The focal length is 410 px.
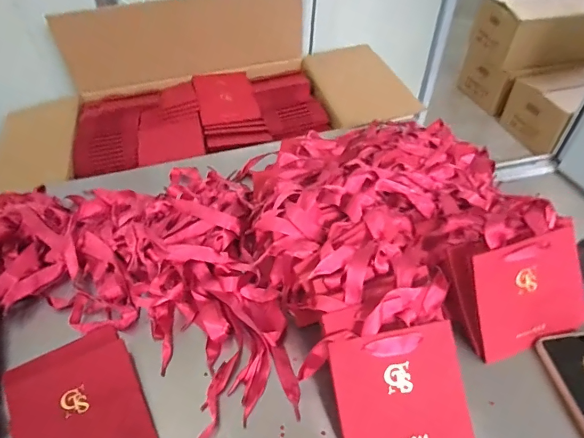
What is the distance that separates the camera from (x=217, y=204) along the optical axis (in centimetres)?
65.1

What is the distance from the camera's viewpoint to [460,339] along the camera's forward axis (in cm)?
52.5

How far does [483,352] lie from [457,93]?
244.1 cm

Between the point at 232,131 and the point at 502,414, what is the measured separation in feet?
2.45

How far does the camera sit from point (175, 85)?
1.08 m

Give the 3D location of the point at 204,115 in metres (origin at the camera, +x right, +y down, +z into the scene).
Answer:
(-0.207, -0.236, 0.988)

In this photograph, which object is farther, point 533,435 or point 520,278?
point 520,278

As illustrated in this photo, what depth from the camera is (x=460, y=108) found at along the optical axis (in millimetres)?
2625

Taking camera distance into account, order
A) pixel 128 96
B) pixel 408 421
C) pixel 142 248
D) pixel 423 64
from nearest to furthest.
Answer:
1. pixel 408 421
2. pixel 142 248
3. pixel 128 96
4. pixel 423 64

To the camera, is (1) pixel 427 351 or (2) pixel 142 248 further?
(2) pixel 142 248

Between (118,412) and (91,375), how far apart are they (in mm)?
58

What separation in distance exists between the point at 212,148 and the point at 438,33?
3.048ft

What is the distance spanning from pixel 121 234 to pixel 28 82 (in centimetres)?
92.3

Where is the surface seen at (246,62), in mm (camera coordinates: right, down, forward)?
(-124, -408, 1147)

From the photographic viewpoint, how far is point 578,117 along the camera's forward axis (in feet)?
6.23

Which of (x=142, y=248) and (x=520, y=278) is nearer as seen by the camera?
(x=520, y=278)

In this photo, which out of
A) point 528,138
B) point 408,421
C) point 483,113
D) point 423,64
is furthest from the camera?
point 483,113

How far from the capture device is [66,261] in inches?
22.75

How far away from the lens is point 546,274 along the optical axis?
1.689 ft

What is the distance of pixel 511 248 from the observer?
1.619 feet

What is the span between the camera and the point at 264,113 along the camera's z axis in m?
1.01

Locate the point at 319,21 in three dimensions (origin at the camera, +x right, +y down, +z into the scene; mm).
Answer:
(71, -537, 1214)

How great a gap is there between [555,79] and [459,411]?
2.09 metres
